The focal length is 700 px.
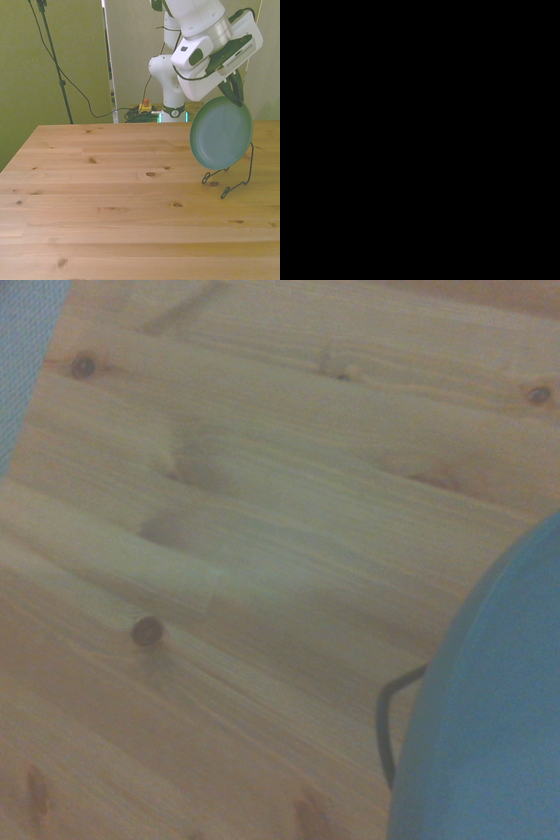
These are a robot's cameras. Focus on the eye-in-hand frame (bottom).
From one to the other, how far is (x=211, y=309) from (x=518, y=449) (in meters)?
0.237

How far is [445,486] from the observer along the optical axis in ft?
1.312

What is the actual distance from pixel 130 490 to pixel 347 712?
0.733 feet

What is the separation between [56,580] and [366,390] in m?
0.265

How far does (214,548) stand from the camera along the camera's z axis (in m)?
0.463

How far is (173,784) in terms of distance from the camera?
0.449 metres

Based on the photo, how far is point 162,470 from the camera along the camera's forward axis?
493 mm

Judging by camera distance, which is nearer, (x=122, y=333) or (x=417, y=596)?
(x=417, y=596)

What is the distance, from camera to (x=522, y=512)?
37.9 cm

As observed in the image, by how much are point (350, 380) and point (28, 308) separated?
1.495m

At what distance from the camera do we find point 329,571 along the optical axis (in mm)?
423

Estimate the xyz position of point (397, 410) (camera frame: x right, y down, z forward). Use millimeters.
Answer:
(68, -88, 420)

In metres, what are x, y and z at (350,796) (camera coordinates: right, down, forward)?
(0.039, 0.132, 0.396)

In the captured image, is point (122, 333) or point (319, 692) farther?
point (122, 333)

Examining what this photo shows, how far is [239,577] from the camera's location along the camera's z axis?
1.476 ft

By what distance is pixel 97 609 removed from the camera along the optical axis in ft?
1.639

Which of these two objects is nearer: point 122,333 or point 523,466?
point 523,466

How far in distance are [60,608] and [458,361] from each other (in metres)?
0.320

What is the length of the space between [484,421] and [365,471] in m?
0.070

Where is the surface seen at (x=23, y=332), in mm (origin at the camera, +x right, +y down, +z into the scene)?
(-622, -552, 1694)

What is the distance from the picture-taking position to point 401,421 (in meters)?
0.418
